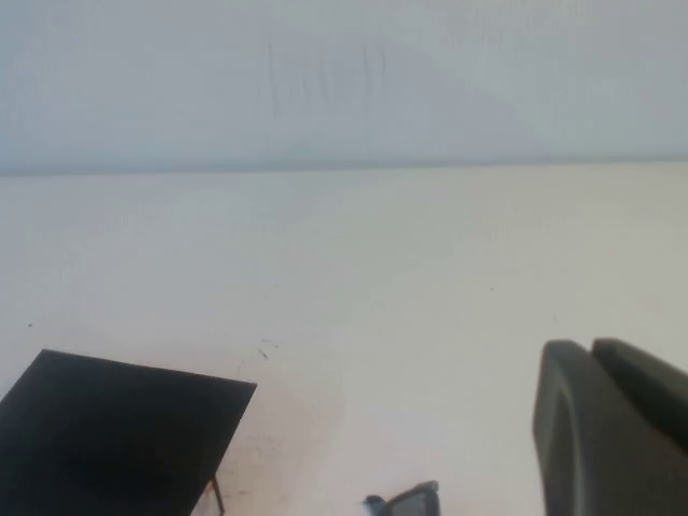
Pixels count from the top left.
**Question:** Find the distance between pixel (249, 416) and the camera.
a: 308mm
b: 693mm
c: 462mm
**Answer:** c

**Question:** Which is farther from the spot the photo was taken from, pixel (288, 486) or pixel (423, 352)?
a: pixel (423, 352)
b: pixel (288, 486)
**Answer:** a

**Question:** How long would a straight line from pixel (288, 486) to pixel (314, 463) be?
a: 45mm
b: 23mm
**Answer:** b

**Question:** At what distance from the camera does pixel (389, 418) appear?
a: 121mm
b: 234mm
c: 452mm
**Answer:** c

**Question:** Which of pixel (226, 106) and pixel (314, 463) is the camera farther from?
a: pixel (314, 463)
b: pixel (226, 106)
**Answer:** b

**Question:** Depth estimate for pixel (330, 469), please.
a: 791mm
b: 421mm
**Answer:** b

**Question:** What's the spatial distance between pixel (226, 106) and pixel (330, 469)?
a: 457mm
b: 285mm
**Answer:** a

